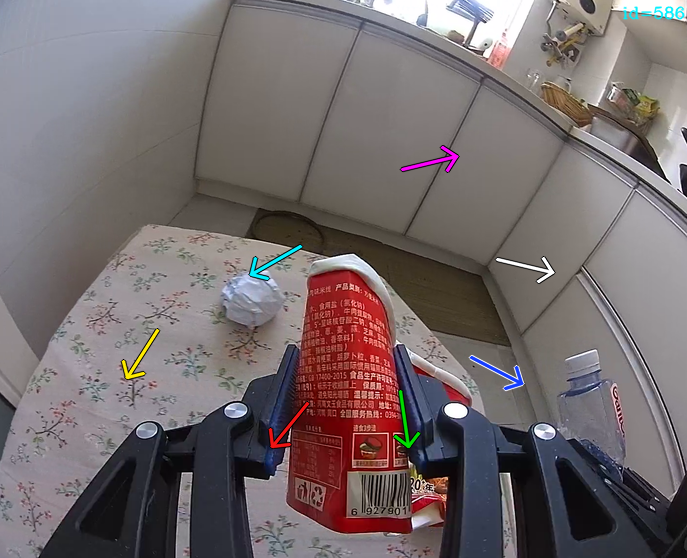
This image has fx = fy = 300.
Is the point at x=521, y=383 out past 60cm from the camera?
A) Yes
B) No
A
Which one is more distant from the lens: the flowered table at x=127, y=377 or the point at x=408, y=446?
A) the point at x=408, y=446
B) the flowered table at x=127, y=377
B
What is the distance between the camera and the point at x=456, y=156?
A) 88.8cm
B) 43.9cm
A
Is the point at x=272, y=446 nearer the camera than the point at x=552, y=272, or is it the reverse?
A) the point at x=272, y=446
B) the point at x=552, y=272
A
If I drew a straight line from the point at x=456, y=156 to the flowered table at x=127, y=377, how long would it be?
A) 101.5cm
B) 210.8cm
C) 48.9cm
A
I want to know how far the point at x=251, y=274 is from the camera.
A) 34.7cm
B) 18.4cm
A
